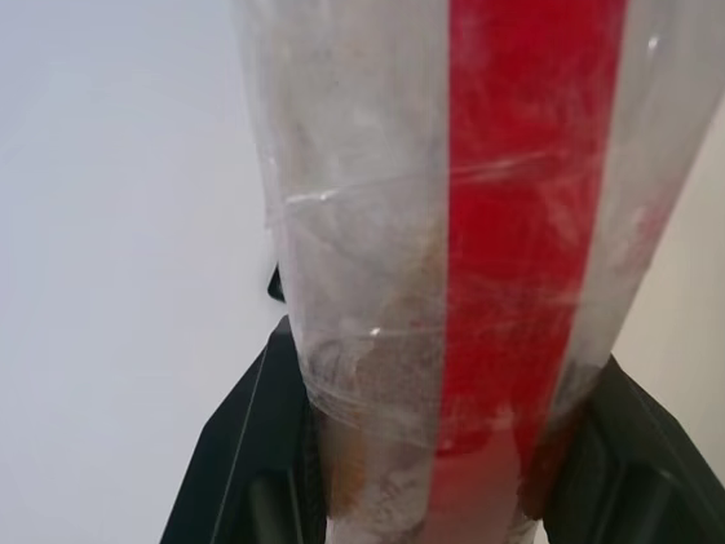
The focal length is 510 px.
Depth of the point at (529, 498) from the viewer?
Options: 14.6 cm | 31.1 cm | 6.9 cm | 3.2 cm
6.9 cm
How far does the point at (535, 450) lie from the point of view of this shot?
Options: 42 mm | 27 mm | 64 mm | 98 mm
64 mm
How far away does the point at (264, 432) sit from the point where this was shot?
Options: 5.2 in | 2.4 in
2.4 in
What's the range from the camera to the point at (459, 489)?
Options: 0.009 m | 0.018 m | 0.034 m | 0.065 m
0.065 m
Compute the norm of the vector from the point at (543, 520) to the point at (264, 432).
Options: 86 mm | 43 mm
43 mm
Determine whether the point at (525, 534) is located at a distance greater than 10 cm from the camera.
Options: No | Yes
No
